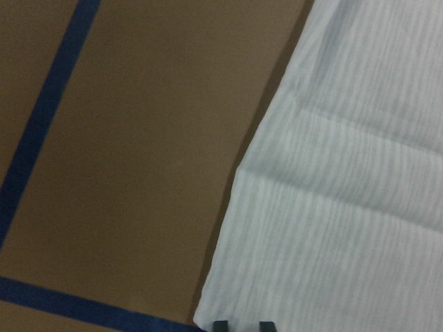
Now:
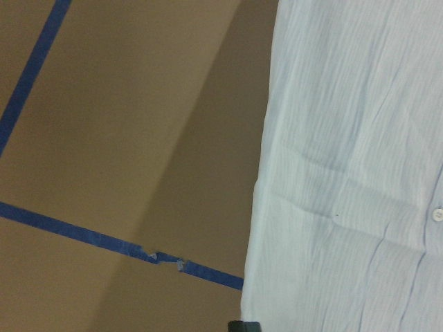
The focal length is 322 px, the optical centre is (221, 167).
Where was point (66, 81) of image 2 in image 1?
[113, 94]
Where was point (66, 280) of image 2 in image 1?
out of view
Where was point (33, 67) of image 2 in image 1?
[61, 76]
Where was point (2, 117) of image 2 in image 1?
[16, 162]
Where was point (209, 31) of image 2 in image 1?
out of view
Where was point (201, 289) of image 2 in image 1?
out of view
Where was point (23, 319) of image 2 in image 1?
out of view
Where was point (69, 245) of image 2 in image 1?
out of view
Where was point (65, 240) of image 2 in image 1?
out of view
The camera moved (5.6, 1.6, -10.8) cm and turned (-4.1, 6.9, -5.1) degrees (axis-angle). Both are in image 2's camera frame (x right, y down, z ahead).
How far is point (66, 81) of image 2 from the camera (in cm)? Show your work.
Same point in image 1: (113, 94)
Lens distortion: small
Corrected for the turn = (113, 94) rotated by (4.1, -6.9, 5.1) degrees = (74, 53)
Shift in y = 53 - 81 = -28 px
Pixels from centre = 53 - 167 = -114 px
Depth = (focal length * move down - pixels from centre * move ahead) / shift = (322 * 1.6 - (-114) * (-10.8)) / (-28) = (515.2 - 1231.2) / (-28) = -716 / (-28) = 25.6 cm
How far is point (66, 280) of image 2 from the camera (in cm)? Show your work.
Same point in image 1: out of view, so can't triangulate
Depth: about 25.2 cm
